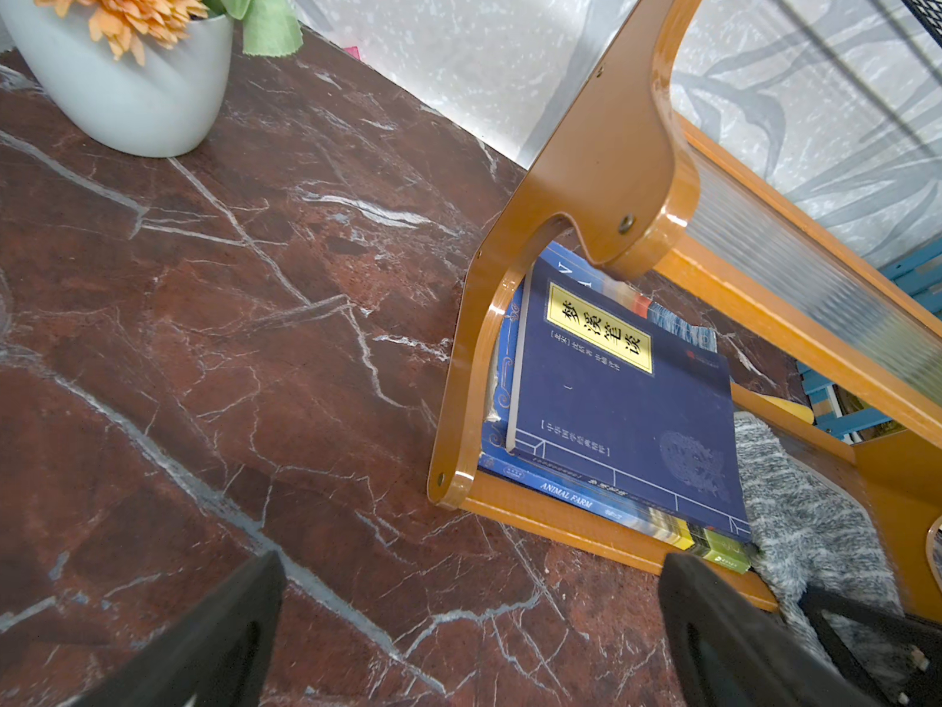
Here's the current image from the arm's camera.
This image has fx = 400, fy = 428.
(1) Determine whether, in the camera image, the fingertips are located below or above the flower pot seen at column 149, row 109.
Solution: below
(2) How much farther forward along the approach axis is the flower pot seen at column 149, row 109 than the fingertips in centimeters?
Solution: 17.4 centimeters
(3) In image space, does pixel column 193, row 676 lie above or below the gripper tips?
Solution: below
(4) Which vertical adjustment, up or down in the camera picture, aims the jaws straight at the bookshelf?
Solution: up
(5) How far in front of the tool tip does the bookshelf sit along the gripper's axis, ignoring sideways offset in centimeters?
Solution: 6.0 centimeters
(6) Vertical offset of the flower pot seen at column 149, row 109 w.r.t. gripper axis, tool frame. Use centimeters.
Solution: 10.1 centimeters up
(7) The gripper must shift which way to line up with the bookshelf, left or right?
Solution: right
